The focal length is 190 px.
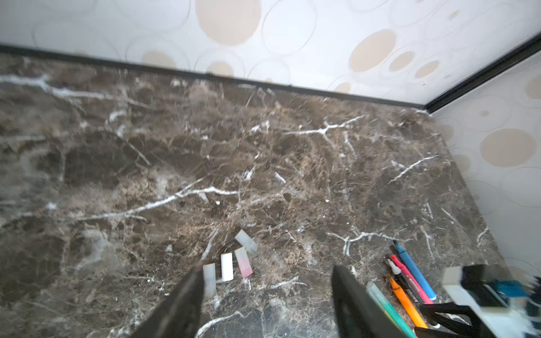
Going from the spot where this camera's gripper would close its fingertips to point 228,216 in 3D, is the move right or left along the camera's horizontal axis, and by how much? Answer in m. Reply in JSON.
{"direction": "left", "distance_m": 0.060}

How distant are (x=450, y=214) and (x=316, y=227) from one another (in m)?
0.425

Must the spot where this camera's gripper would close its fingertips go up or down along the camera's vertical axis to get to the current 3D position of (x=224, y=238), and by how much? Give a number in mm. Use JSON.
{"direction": "down", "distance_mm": 45}

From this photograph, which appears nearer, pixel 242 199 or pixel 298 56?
pixel 242 199

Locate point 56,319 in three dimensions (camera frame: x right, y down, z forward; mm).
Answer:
(-215, 144, 192)

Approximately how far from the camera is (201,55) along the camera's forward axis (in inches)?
14.11

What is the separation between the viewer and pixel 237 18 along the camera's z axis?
12.41 inches

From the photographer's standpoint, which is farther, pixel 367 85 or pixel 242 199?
pixel 367 85

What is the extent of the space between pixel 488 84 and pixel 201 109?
84.0 centimetres

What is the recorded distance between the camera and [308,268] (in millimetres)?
307

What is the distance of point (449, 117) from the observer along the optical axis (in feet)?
2.184

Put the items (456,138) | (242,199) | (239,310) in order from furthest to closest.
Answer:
(456,138), (242,199), (239,310)

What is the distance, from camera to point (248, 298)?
261 mm

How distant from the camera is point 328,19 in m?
0.350

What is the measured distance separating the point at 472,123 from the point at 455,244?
0.403 m

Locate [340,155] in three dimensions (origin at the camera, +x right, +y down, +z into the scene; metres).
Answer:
(0.161, -0.028, 0.422)

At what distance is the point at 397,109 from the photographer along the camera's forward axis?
58.2 centimetres

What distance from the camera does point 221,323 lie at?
9.47 inches

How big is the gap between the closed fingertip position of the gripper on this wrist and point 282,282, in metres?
0.220

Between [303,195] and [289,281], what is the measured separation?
0.136 meters

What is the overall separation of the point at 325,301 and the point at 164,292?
234 millimetres

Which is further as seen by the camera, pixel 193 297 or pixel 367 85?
pixel 367 85

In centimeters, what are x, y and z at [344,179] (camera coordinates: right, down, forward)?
(16.3, 2.2, 40.3)

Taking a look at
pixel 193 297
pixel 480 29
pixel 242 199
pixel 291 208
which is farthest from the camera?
pixel 480 29

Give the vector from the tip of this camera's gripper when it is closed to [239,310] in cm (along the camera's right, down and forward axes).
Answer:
(-3.8, 12.7, 15.7)

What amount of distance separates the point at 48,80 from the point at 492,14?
2.699ft

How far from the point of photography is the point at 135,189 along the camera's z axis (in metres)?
0.256
